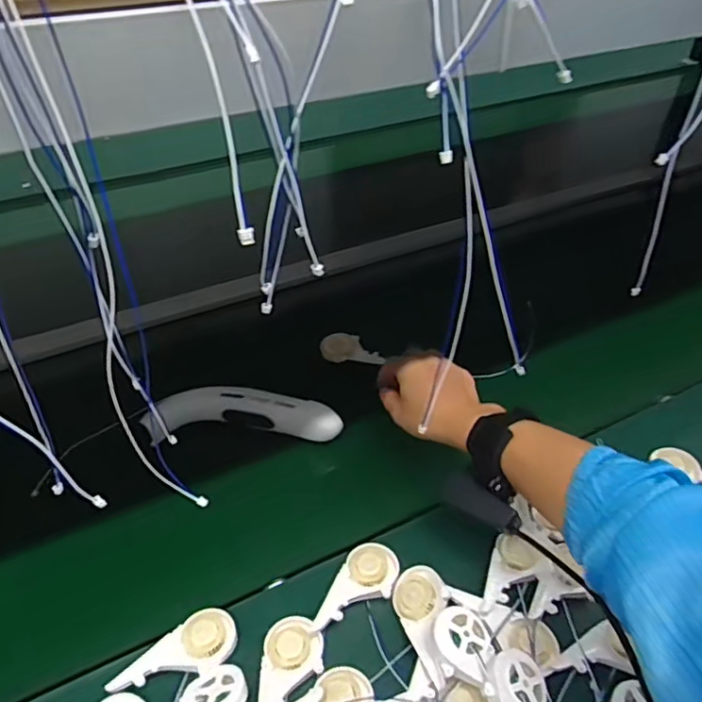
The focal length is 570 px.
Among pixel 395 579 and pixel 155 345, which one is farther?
pixel 155 345

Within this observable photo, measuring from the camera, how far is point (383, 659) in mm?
441

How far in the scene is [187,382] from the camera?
72.1 centimetres

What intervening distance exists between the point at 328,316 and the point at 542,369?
0.390 metres

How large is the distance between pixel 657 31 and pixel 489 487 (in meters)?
0.336

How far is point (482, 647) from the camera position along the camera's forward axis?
16.63 inches

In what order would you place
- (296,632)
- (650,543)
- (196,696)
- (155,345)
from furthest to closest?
(155,345) > (296,632) > (196,696) > (650,543)

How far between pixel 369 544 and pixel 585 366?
1.666ft

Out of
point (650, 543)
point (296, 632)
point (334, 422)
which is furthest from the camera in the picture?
point (334, 422)

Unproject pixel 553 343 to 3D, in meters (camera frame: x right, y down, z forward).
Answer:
(0.308, -0.011, 0.873)

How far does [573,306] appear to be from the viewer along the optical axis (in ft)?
2.744

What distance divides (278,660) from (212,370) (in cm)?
37.5

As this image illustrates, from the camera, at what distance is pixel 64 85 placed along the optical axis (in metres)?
0.194

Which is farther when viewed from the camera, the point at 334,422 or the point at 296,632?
the point at 334,422

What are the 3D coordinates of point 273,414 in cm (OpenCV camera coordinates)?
(-8.2, 6.7, 60.5)

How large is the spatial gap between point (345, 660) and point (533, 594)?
0.541 feet

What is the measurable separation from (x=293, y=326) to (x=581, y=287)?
406mm

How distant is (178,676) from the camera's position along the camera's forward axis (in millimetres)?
436

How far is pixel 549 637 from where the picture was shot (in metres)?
0.451

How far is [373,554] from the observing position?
498 mm

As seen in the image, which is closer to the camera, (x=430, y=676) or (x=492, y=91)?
(x=430, y=676)

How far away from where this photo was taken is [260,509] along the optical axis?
639 mm

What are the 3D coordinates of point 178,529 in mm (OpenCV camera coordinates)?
(-189, 196, 629)
